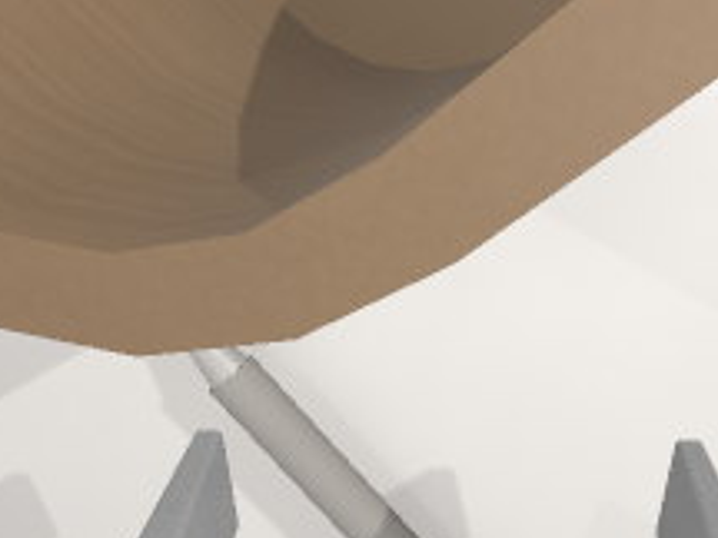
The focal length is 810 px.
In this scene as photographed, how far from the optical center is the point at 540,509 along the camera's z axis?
0.15 meters

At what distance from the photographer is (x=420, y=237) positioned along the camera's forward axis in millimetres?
48

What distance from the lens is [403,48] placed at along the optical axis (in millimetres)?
130

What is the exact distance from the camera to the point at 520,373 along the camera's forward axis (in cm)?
14.6

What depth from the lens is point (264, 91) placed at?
4.05 inches

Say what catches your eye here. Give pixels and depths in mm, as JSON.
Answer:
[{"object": "pen", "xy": [367, 519], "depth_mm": 158}]
